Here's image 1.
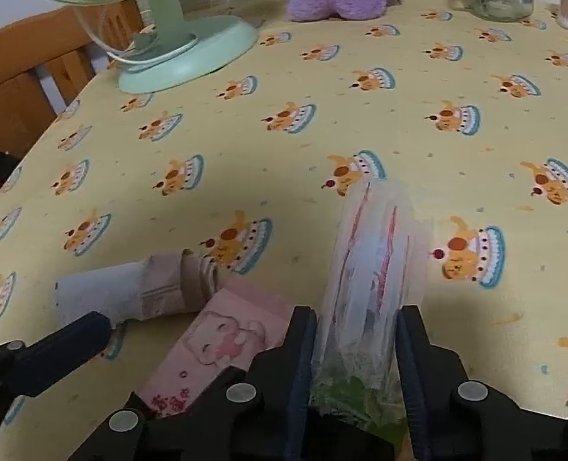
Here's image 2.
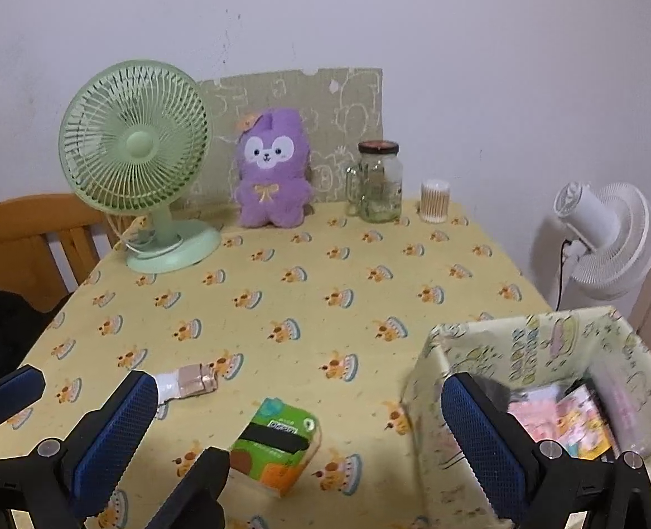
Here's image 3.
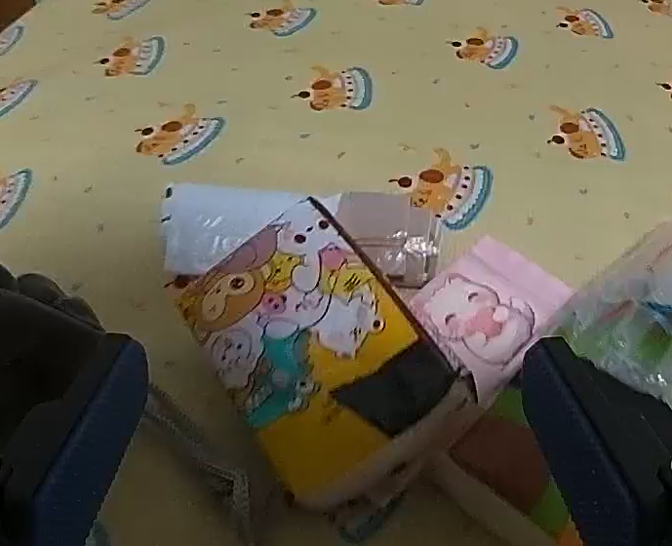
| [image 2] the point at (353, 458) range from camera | 9.5 inches |
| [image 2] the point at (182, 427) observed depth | 10.3 inches |
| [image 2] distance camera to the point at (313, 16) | 20.8 inches |
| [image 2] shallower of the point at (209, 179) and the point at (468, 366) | the point at (468, 366) |
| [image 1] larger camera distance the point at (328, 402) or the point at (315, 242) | the point at (315, 242) |
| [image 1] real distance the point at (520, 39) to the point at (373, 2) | 6.7 inches |
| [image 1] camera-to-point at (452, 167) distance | 8.0 inches |
